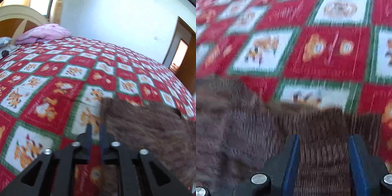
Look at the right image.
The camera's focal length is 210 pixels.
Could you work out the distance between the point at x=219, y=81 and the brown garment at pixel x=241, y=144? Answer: 116 mm
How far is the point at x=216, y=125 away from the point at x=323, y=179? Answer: 128 mm
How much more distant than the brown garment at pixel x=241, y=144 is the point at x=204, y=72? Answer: 128 mm
